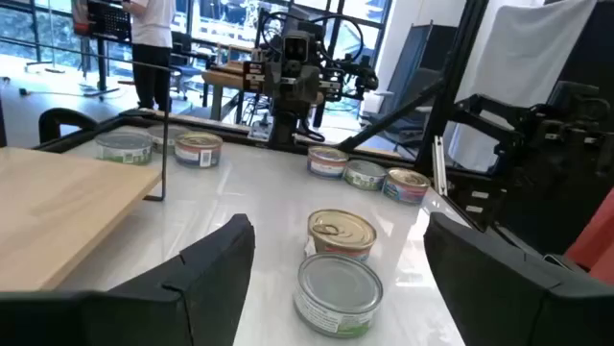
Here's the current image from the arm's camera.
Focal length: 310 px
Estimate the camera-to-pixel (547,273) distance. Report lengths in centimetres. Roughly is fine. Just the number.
6
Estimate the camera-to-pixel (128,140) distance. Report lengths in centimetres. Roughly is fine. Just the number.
42
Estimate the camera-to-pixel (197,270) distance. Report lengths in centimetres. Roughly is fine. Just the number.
7
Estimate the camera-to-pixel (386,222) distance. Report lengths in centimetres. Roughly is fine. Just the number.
42
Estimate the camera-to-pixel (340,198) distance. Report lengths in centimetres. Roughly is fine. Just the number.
45
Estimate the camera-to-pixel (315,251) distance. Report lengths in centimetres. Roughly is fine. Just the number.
33
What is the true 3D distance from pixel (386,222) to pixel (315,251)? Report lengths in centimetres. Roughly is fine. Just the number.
13
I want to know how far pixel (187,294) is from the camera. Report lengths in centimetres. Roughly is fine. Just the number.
6
